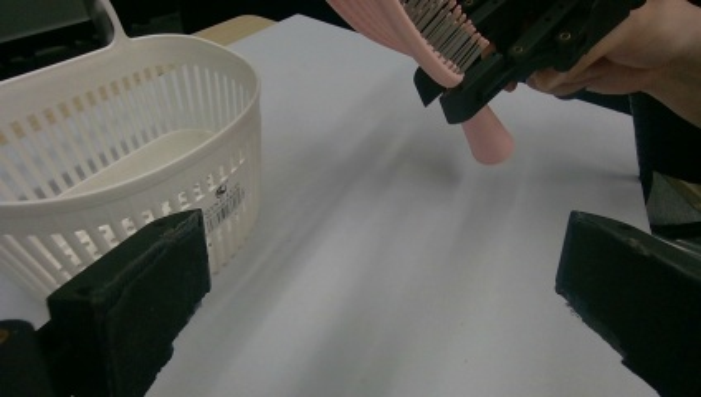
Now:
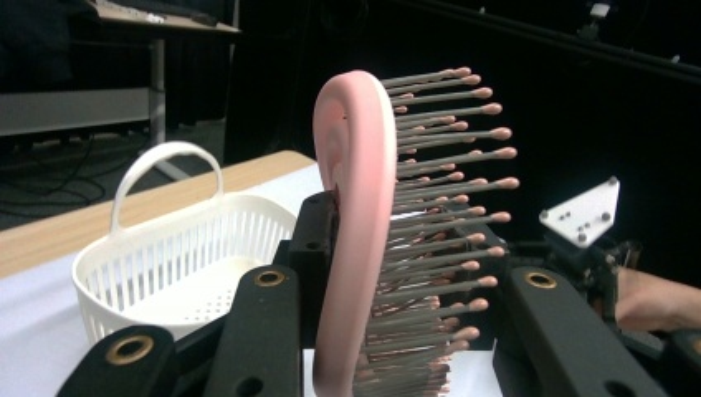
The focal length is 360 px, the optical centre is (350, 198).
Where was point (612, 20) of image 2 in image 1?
out of view
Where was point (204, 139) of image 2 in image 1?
hidden
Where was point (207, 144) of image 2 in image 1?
hidden
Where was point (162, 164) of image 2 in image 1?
hidden
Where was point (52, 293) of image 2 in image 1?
out of view
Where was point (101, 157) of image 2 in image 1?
hidden
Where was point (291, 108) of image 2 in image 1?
out of view
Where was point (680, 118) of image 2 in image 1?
out of view
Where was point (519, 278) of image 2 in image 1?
on the gripper
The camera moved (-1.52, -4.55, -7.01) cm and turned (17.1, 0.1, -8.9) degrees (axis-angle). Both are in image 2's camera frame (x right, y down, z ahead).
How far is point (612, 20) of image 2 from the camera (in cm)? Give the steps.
In image 1: out of view, so can't triangulate
Depth by eye ≈ 103.1 cm
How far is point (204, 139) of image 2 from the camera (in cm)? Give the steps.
In image 1: hidden, so can't triangulate
Depth by eye ≈ 218.8 cm
